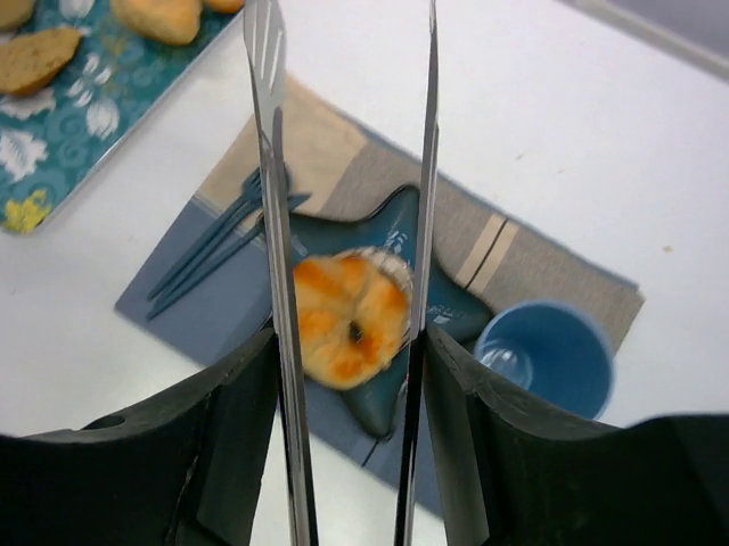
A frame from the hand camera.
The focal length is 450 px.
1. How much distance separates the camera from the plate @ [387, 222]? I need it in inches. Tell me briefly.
15.9 inches.
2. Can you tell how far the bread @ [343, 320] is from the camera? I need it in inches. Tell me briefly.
14.1 inches or so.
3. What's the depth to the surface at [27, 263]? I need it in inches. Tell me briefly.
The surface at [27, 263] sits about 16.2 inches away.
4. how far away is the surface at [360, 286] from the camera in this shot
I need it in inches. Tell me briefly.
The depth is 14.4 inches.
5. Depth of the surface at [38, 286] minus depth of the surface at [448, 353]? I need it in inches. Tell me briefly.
11.6 inches, approximately.
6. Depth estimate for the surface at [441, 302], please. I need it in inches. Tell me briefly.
About 15.5 inches from the camera.
